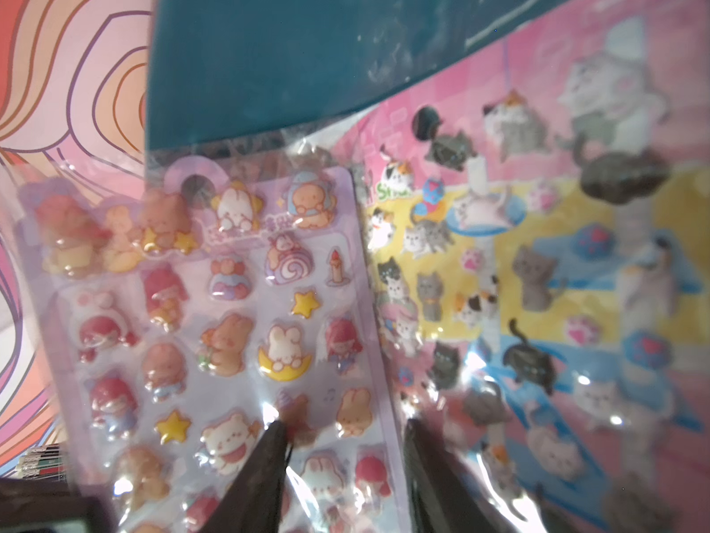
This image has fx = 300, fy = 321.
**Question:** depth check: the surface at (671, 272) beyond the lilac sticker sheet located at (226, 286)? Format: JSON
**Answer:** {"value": false}

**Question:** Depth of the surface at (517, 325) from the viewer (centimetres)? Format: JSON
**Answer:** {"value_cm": 7.1}

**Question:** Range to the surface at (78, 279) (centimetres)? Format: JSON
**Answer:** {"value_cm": 9.0}

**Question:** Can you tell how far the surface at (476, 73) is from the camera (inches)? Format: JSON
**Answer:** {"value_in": 2.8}

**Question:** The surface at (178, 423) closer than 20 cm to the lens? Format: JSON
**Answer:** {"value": true}

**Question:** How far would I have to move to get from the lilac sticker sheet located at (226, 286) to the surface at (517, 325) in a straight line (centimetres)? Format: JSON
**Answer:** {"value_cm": 8.6}

